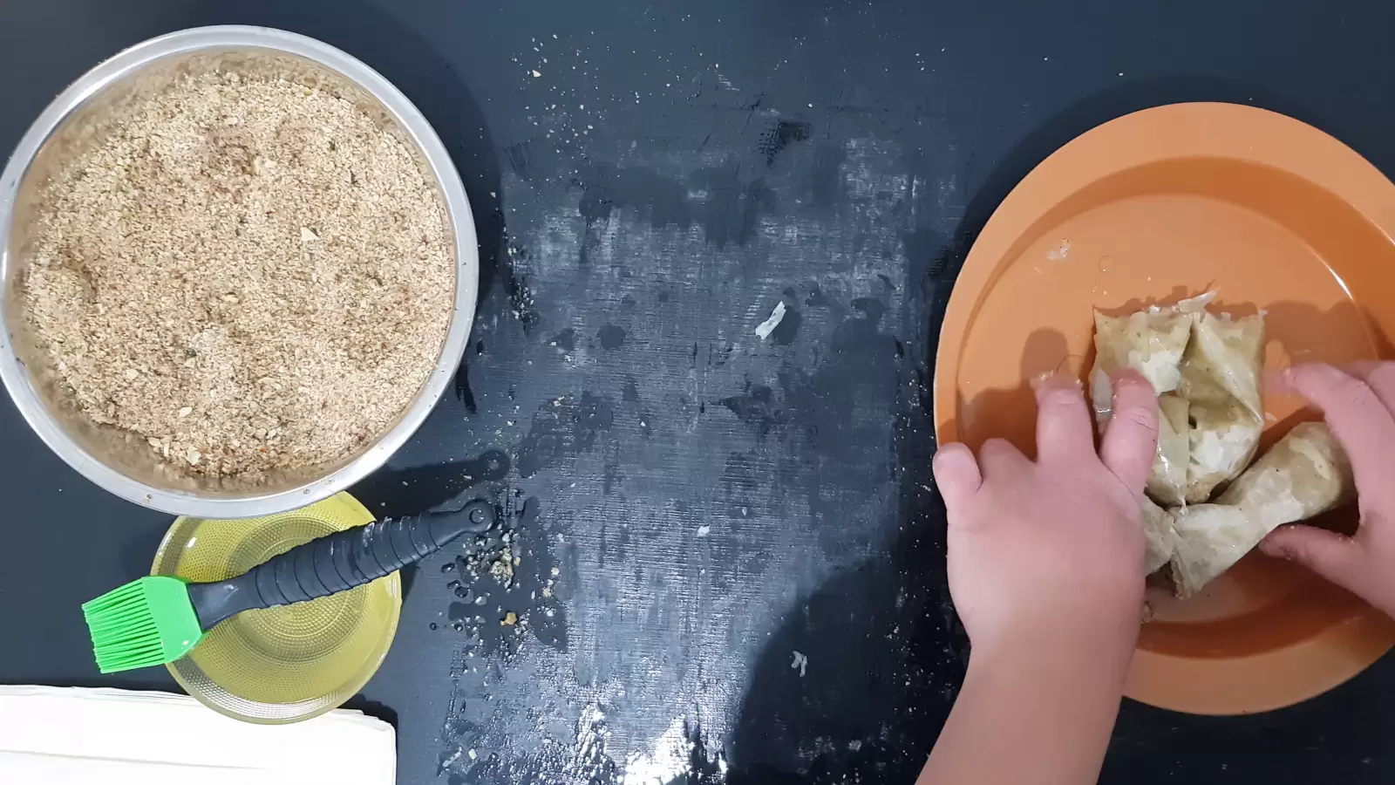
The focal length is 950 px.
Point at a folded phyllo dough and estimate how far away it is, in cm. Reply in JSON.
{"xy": [1260, 504], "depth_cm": 45.4}
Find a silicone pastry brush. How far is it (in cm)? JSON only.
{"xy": [267, 584], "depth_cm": 43.2}
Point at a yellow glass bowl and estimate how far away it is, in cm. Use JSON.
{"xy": [282, 636], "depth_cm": 47.6}
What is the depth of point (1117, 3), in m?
0.50
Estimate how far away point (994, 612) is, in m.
0.45
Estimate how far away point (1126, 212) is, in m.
0.48
